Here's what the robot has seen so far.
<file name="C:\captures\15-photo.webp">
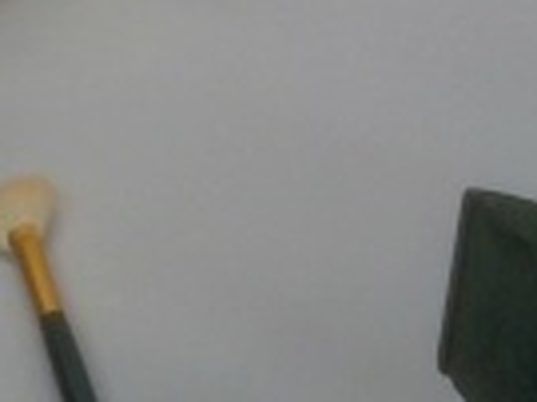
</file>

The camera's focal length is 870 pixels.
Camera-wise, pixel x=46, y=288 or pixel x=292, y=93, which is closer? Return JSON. {"answer": "pixel x=46, y=288"}
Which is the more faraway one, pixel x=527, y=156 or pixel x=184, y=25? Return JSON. {"answer": "pixel x=184, y=25"}
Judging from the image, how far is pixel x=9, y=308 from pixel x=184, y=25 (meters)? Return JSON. {"answer_m": 0.140}
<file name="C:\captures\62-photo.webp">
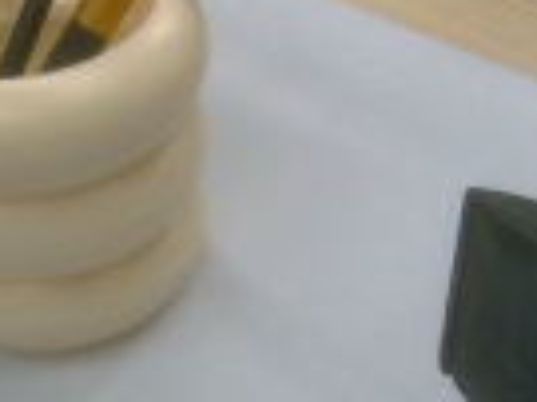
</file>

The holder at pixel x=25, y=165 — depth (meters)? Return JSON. {"answer_m": 0.202}
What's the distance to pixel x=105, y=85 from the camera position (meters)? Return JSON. {"answer_m": 0.203}
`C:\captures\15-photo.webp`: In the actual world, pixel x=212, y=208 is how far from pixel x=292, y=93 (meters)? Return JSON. {"answer_m": 0.059}
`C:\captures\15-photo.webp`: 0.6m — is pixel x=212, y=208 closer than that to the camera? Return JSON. {"answer": true}
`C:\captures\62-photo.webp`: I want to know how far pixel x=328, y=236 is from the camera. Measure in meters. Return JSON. {"answer_m": 0.304}
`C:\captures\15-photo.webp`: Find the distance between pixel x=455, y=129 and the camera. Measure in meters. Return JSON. {"answer_m": 0.278}
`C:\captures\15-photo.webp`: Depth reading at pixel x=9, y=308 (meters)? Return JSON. {"answer_m": 0.225}
